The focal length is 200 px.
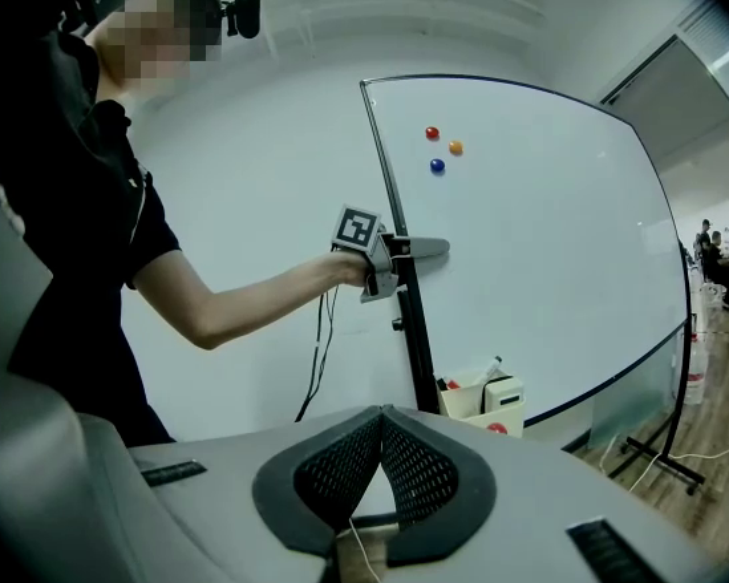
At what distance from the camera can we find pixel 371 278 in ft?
1.06

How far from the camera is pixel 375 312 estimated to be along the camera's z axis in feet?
2.15

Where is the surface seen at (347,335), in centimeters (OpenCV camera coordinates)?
(-6.0, 15.0, 67.7)

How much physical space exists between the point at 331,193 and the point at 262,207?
1.032 feet

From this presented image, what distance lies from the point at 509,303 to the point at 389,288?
336mm

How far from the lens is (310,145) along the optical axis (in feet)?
2.73

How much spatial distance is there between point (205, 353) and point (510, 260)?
1175 mm

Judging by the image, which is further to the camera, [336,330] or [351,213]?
[336,330]

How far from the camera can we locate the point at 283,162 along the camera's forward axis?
83.5 centimetres

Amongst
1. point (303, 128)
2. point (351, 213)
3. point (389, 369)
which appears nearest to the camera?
point (351, 213)

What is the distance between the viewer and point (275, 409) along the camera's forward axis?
0.72m

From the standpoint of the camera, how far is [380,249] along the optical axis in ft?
1.01

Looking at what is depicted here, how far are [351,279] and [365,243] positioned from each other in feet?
0.21

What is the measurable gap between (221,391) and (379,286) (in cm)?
88.8

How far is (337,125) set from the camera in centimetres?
83.1

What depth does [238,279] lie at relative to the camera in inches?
31.10

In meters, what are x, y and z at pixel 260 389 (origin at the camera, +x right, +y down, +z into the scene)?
(-0.432, 0.396, 0.732)

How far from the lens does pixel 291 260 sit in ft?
2.58

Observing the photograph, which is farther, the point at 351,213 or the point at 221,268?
the point at 221,268

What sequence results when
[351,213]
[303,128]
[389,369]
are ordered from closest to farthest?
1. [351,213]
2. [389,369]
3. [303,128]

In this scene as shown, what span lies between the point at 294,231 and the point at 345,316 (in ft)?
1.38

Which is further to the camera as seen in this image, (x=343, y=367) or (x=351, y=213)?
(x=343, y=367)

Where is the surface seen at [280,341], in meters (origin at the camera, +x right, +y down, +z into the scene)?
(-0.327, 0.193, 0.744)
